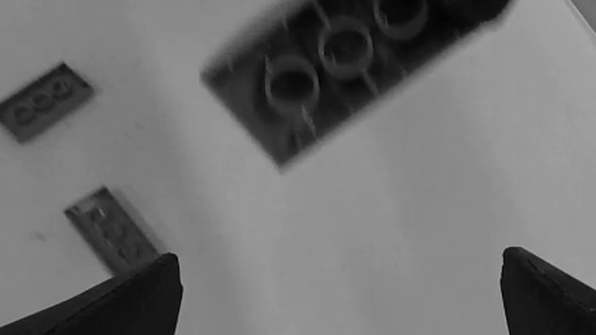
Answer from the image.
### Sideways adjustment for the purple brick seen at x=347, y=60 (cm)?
0.2 to the right

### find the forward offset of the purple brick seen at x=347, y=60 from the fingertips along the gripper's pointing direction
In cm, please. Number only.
2.4

